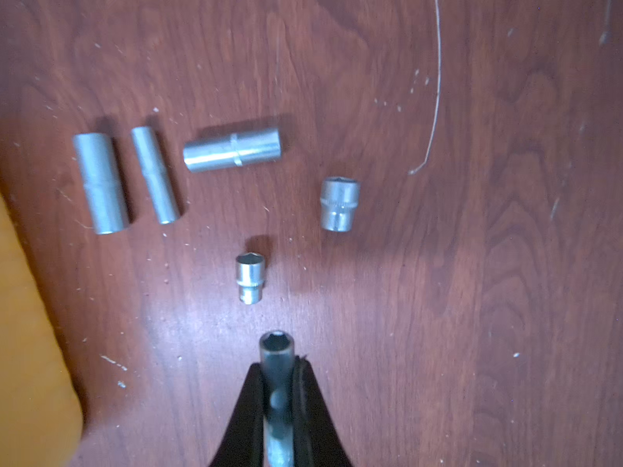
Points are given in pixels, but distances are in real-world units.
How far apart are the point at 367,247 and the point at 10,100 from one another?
8.23 inches

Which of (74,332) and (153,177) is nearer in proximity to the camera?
(153,177)

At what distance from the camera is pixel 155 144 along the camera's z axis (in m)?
0.126

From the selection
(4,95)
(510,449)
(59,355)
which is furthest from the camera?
(510,449)

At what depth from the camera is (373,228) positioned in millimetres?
142

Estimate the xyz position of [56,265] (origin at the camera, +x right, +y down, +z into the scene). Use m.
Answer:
(-0.155, 0.018, 0.144)

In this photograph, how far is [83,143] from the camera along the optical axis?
4.65 inches

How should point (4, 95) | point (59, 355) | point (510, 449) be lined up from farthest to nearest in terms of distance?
point (510, 449) > point (59, 355) > point (4, 95)

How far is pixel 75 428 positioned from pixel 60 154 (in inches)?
6.16

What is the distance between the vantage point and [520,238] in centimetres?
14.4

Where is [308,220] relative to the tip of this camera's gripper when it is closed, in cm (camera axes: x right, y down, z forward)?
(0.7, -5.6, 4.6)

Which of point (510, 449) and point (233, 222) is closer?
point (233, 222)

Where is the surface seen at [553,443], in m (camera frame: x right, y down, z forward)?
(0.138, 0.113, 0.168)

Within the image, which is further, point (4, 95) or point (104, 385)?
point (104, 385)

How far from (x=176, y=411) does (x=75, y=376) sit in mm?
70

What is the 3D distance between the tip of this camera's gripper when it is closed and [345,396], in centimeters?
8.3

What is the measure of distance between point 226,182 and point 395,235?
0.093 meters

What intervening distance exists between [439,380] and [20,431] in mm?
221

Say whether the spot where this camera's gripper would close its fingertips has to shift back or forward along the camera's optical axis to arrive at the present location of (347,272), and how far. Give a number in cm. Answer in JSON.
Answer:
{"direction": "forward", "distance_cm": 5.1}

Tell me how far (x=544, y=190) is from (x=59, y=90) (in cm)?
25.3

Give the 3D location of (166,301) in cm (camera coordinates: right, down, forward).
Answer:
(-8.8, 3.8, 14.9)

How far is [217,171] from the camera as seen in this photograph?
0.136m

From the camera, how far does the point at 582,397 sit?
162 millimetres

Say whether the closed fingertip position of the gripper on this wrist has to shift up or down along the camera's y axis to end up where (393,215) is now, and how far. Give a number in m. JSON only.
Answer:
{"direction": "up", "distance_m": 0.059}

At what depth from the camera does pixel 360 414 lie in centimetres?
16.4

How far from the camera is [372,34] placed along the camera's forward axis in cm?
12.4

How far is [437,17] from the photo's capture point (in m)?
0.124
